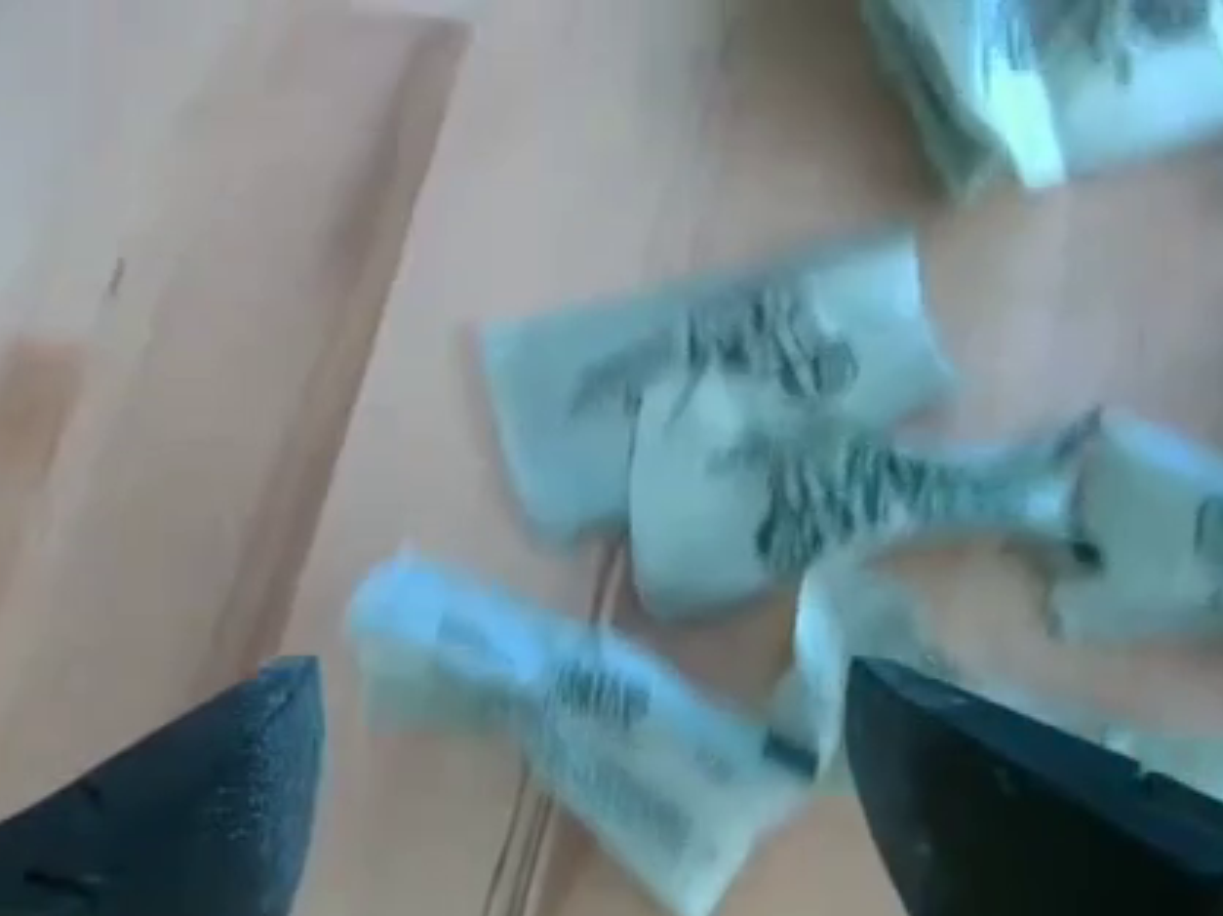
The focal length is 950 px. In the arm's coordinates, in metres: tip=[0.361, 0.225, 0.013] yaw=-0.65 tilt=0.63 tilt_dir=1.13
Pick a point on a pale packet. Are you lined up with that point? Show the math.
Pale packet: pixel (1198, 528)
Spot straight below the gripper: (607, 701)
Error right in the picture ~ 0.074 m
Error up in the picture ~ 0.020 m
Picture right, in the arm's axes = (cos(yaw), sin(yaw)) = (cos(-0.65), sin(-0.65)) = (0.796, -0.605)
Picture up, in the arm's axes = (-sin(yaw), cos(yaw)) = (0.605, 0.796)
Move = error right * picture right + error up * picture up = 0.074 * (0.796, -0.605) + 0.020 * (0.605, 0.796) = (0.071, -0.029) m
New position = tip + move = (0.361, 0.225) + (0.071, -0.029) = (0.432, 0.196) m
Length of the move = sqrt(0.071**2 + (-0.029)**2) = 0.077 m
Lined up (within 0.02 m)? 0.077 >= 0.02, so no
